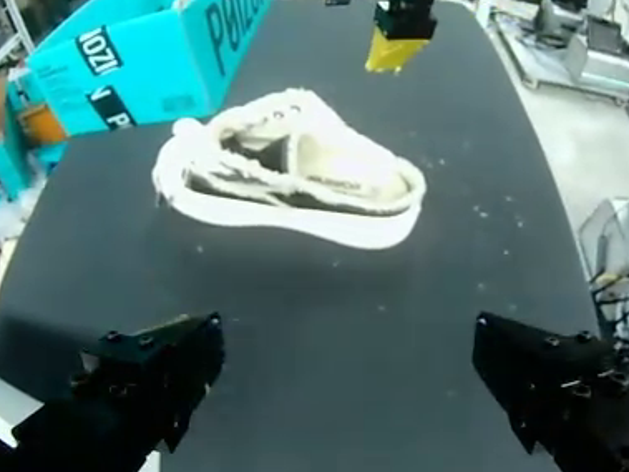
The shoe at column 276, row 162 is roughly 11.5 centimetres across.
The image puts the shoe at column 276, row 162 at a depth of 30.6 centimetres.
Between the teal shoebox at column 150, row 54 and the shoe at column 276, row 162, the distance is 21.9 centimetres.
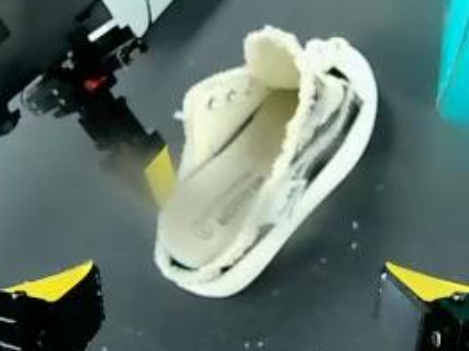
The image puts the insole at column 202, row 216 at a depth of 28.6 centimetres.
Between the insole at column 202, row 216 and the shoe at column 238, row 189, the distance is 3.5 centimetres.
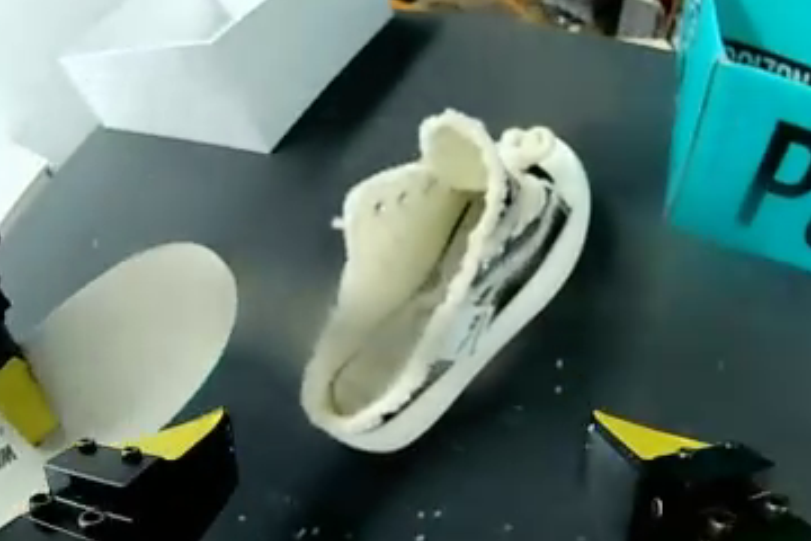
The image puts the insole at column 388, row 346 at a depth of 28.9 centimetres.
Between the white box at column 226, row 46 and the teal shoebox at column 782, row 131, the distance is 43.6 centimetres.
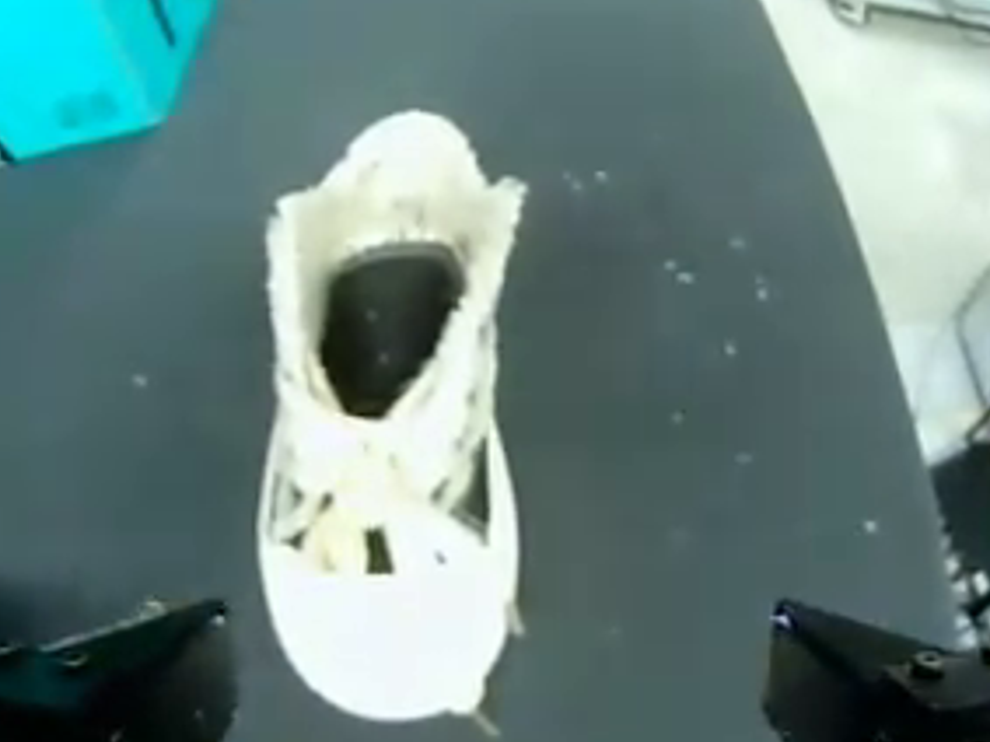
The image puts the shoebox at column 29, row 22 at a depth of 33.5 centimetres.
Between the shoe at column 386, row 498 and the shoebox at column 29, row 22, the distance is 36.2 centimetres.
